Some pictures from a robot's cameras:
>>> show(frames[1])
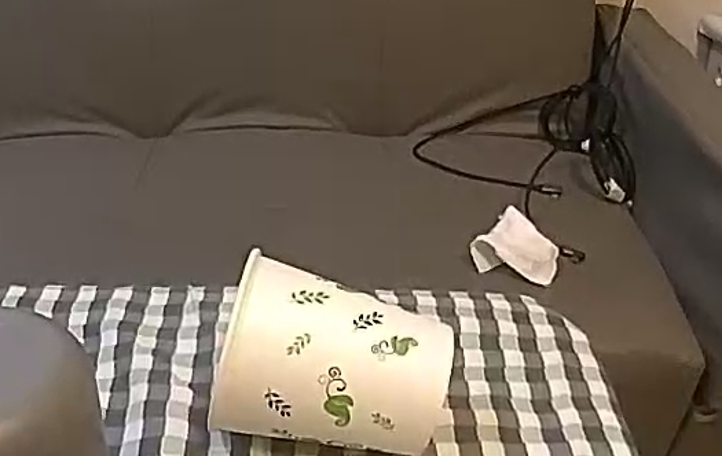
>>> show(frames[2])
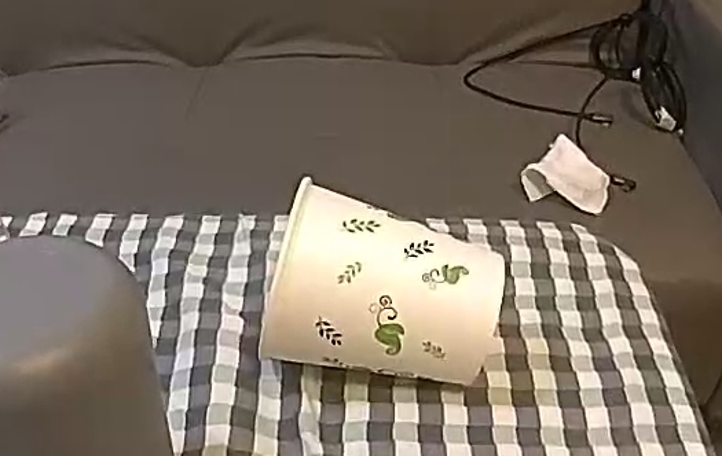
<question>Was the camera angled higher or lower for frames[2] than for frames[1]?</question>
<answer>lower</answer>
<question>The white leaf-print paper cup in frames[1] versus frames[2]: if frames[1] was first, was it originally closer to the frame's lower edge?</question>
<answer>yes</answer>
